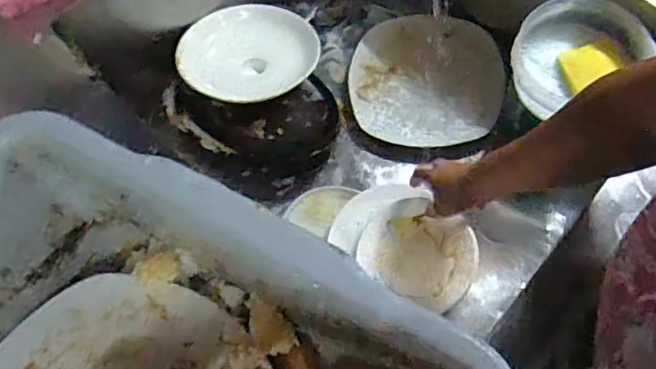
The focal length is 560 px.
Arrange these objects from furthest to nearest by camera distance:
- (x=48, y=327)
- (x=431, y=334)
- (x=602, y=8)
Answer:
1. (x=602, y=8)
2. (x=48, y=327)
3. (x=431, y=334)

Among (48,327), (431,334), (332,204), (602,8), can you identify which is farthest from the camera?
(332,204)

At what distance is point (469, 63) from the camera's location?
87.3 centimetres

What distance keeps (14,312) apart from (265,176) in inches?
15.01

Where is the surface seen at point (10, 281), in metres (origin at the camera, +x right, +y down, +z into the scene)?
(-0.247, 0.074, 0.495)

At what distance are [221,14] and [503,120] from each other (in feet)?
1.474

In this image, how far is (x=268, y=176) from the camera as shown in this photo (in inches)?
33.02

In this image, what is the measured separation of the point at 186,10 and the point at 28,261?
582 millimetres

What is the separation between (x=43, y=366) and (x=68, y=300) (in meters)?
0.052

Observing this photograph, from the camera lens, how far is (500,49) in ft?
2.874

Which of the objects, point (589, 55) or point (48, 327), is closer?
point (48, 327)

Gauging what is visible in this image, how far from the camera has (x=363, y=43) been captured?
3.000 feet

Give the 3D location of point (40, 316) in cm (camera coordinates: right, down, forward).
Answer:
(-23.5, 10.7, 51.9)

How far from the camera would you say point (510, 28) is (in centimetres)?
83.6

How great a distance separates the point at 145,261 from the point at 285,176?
35.3 centimetres

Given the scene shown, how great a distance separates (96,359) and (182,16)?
2.055ft

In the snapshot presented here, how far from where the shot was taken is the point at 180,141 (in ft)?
2.919

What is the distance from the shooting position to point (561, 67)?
0.690 metres

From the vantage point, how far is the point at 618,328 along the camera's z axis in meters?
0.300

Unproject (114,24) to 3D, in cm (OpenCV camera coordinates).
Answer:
(-31.1, -24.0, 86.2)

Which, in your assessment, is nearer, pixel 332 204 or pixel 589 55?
pixel 589 55

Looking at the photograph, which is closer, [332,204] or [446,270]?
[446,270]

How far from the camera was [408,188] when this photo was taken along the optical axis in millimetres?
749
